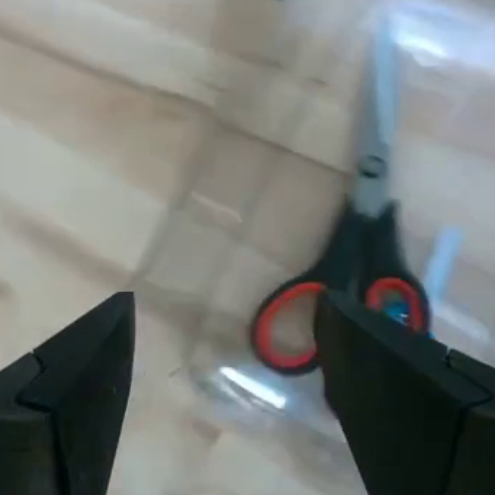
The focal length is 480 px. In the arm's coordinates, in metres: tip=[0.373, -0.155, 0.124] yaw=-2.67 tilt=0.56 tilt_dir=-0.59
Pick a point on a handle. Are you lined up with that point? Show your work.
Handle: at (289, 363)
Where the gripper would land: (290, 306)
Gap right in the picture ≈ 0.000 m
Gap up in the picture ≈ -0.027 m
Picture right, in the arm's axes = (cos(yaw), sin(yaw)) = (cos(-2.67), sin(-2.67)) = (-0.891, -0.454)
Picture up, in the arm's axes = (-sin(yaw), cos(yaw)) = (0.454, -0.891)
Move = gap right × picture right + gap up × picture up = 0.000 × (-0.891, -0.454) + (-0.027) × (0.454, -0.891) = (-0.012, 0.024) m
Goal = tip + move = (0.373, -0.155) + (-0.012, 0.024) = (0.361, -0.131) m
Distance to move = √((-0.012)² + 0.024²) = 0.027 m
Lined up (within 0.02 m)? 0.027 ≥ 0.02, so no
